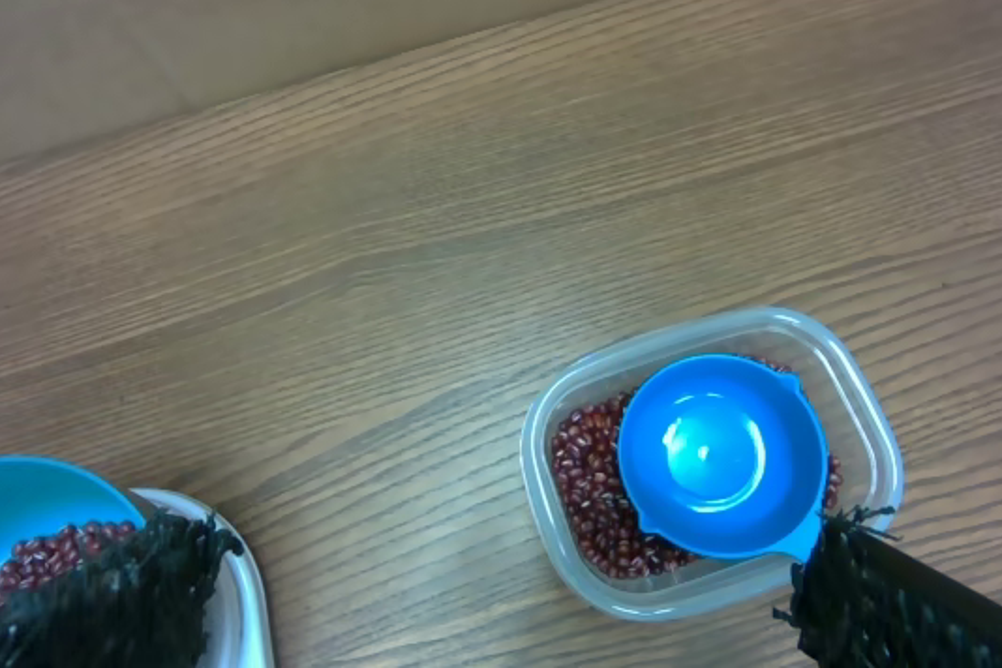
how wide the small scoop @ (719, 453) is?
About 3.5 in, judging by the image.

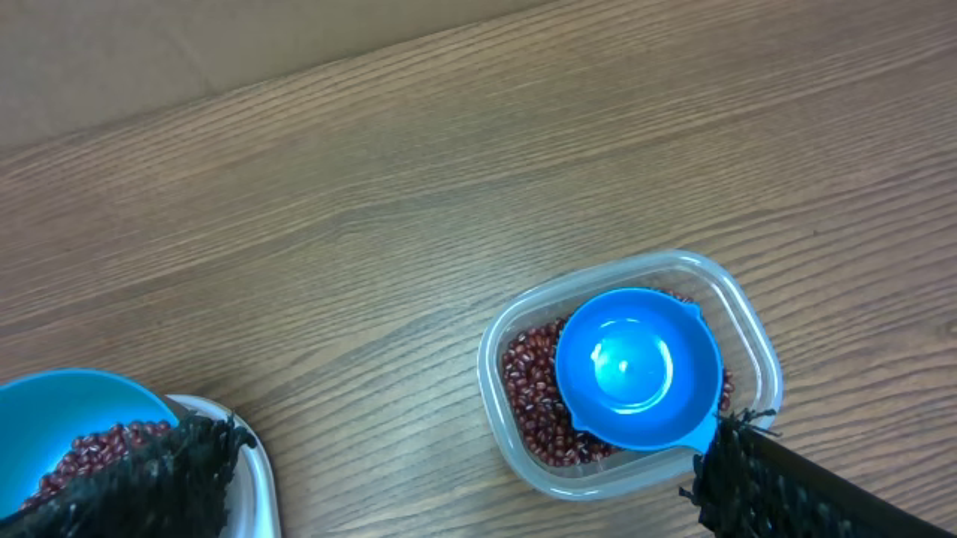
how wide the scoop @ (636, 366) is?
About 3.5 in, judging by the image.

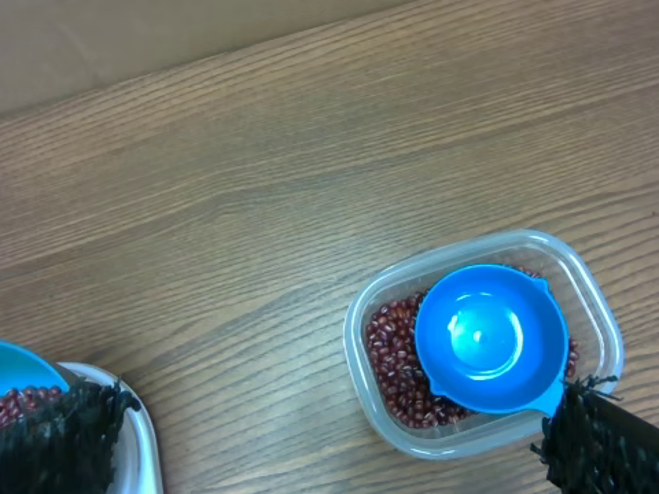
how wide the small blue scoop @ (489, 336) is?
About 3.5 in, judging by the image.

